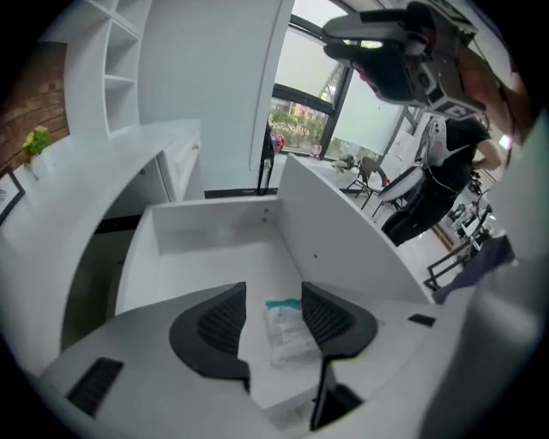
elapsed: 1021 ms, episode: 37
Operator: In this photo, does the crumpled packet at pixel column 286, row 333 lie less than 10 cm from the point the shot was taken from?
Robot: No.
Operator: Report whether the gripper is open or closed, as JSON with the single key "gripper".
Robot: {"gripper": "open"}
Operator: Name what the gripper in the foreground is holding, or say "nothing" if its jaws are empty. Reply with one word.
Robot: Nothing
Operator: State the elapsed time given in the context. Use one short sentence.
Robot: The elapsed time is 1021 ms.
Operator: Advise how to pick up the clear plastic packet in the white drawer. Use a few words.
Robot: Pinch gently, then lift straight up.
